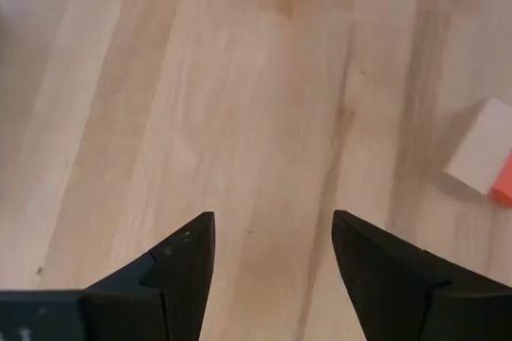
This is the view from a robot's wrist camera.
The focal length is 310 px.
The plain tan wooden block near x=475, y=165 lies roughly 15.5 cm from the fingertips.
